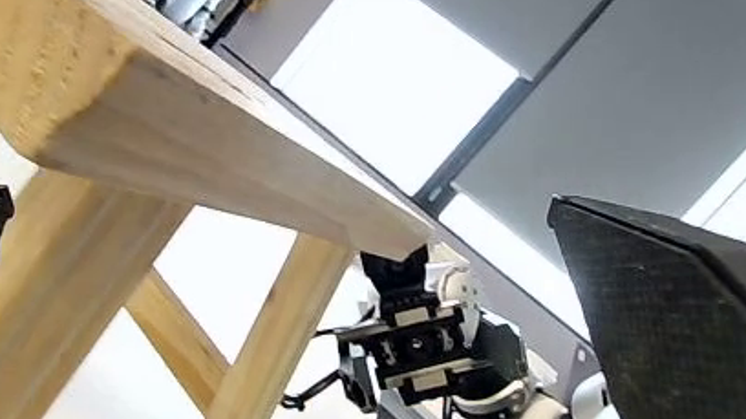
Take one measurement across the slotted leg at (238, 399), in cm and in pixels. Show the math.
Physical size ~ 2.6 cm
Edges: (218, 389), (269, 415)
Size in pixels = sqrt((269 - 218)**2 + (415 - 389)**2) = 57 px
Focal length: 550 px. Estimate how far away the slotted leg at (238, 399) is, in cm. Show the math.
Distance from the camera = focal length * physical size / size in pixels = 550 * 2.6 / 57 = 25.1 cm
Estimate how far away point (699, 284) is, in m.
0.064
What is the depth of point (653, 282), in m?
0.072
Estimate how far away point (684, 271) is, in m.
0.067
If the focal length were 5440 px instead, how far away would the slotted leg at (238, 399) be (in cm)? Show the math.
Distance from the camera = focal length * physical size / size in pixels = 5440 * 2.6 / 57 = 248.1 cm
